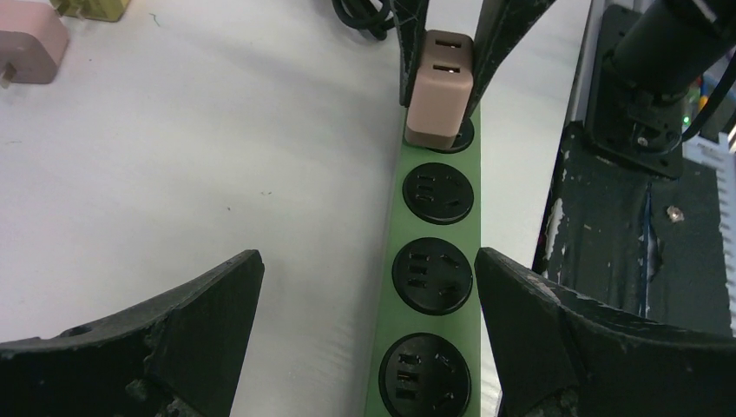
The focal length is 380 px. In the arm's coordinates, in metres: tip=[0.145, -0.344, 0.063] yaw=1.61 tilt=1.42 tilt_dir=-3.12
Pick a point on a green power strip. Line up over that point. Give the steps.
Green power strip: pixel (417, 387)
Going straight down, the gripper lands at: (357, 299)
Gap right in the image ≈ 0.021 m
Gap up in the image ≈ -0.045 m
Image right, in the arm's axes = (cos(yaw), sin(yaw)) = (cos(1.61), sin(1.61)) = (-0.039, 0.999)
Image up, in the arm's axes = (-sin(yaw), cos(yaw)) = (-0.999, -0.039)
Move = gap right × image right + gap up × image up = 0.021 × (-0.039, 0.999) + (-0.045) × (-0.999, -0.039) = (0.044, 0.023) m
Goal = tip + move = (0.145, -0.344) + (0.044, 0.023) = (0.189, -0.321) m
Distance to move = √(0.044² + 0.023²) = 0.050 m
Lined up already (within 0.02 m)? 0.050 ≥ 0.02, so no
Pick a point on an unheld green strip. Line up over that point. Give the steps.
Unheld green strip: pixel (399, 321)
Going straight down, the gripper lands at: (357, 299)
Gap right in the image ≈ 0.015 m
Gap up in the image ≈ -0.020 m
Image right, in the arm's axes = (cos(yaw), sin(yaw)) = (cos(1.61), sin(1.61)) = (-0.039, 0.999)
Image up, in the arm's axes = (-sin(yaw), cos(yaw)) = (-0.999, -0.039)
Move = gap right × image right + gap up × image up = 0.015 × (-0.039, 0.999) + (-0.020) × (-0.999, -0.039) = (0.019, 0.016) m
Goal = tip + move = (0.145, -0.344) + (0.019, 0.016) = (0.164, -0.328) m
Distance to move = √(0.019² + 0.016²) = 0.025 m
Lined up already (within 0.02 m)? 0.025 ≥ 0.02, so no
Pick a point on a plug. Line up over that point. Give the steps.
Plug: pixel (443, 84)
Going straight down, the gripper lands at: (357, 299)
Gap right in the image ≈ 0.031 m
Gap up in the image ≈ 0.072 m
Image right, in the arm's axes = (cos(yaw), sin(yaw)) = (cos(1.61), sin(1.61)) = (-0.039, 0.999)
Image up, in the arm's axes = (-sin(yaw), cos(yaw)) = (-0.999, -0.039)
Move = gap right × image right + gap up × image up = 0.031 × (-0.039, 0.999) + 0.072 × (-0.999, -0.039) = (-0.073, 0.028) m
Goal = tip + move = (0.145, -0.344) + (-0.073, 0.028) = (0.072, -0.316) m
Distance to move = √((-0.073)² + 0.028²) = 0.078 m
Lined up already (within 0.02 m)? 0.078 ≥ 0.02, so no
